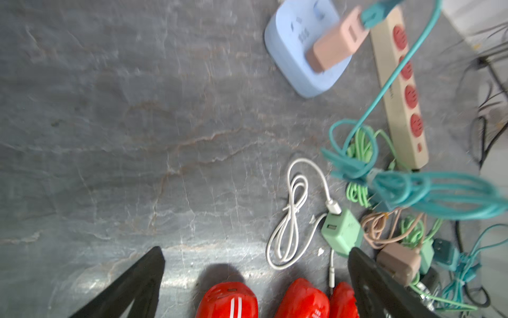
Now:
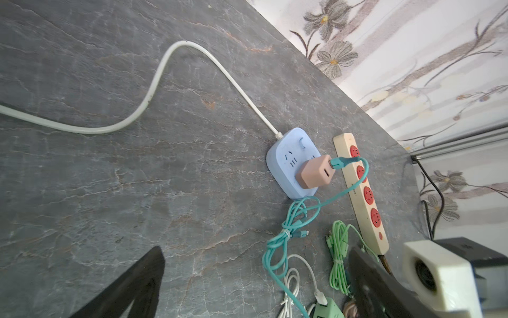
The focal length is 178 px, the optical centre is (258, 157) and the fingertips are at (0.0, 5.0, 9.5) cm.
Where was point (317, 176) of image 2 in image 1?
[338, 40]
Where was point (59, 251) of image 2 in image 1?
out of view
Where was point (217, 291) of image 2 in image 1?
[202, 191]
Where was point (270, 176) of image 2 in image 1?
[271, 62]
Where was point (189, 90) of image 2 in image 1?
out of view
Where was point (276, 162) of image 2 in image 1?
[277, 33]
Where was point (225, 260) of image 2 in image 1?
[210, 159]
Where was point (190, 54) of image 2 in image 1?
out of view
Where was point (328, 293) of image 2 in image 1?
[343, 204]
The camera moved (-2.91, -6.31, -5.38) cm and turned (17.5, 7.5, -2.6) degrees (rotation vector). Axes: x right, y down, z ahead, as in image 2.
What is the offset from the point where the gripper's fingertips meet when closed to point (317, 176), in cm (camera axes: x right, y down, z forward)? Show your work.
In image 1: (338, 40)
Lens distortion: small, but non-square pixels can throw off triangulation
Depth ≈ 23.8 cm
Right of the camera ≈ 8.0 cm
Down from the camera ≈ 2.4 cm
Offset = (right, down, depth) - fingertips = (8.0, 2.4, 23.8) - (0.0, 5.0, 9.5) = (8.0, -2.6, 14.3) cm
Is that point where the fingertips would close? no
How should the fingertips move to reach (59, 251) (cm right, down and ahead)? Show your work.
In image 1: out of view, so can't triangulate
Depth ≈ 13.8 cm
Right of the camera ≈ -15.5 cm
Down from the camera ≈ 6.9 cm
Offset = (right, down, depth) - fingertips = (-15.5, 6.9, 13.8) - (0.0, 5.0, 9.5) = (-15.5, 1.9, 4.3) cm
Is that point where the fingertips would close? no
